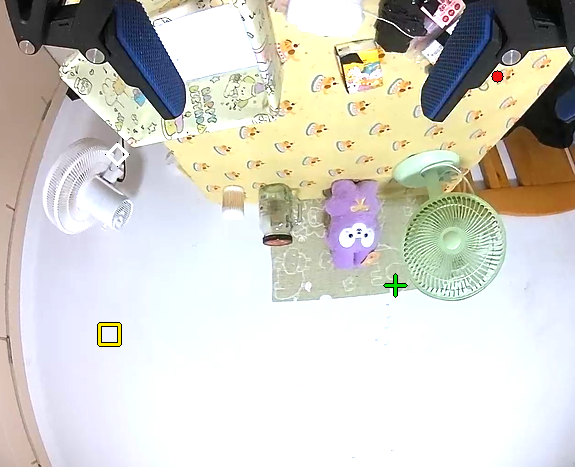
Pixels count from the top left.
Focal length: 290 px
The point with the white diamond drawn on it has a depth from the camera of 71.2 cm.
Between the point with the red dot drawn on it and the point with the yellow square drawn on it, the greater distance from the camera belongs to the point with the yellow square drawn on it.
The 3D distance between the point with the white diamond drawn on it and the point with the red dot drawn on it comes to 93.3 cm.
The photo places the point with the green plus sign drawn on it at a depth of 72.8 cm.
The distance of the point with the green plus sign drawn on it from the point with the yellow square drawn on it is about 87.8 cm.
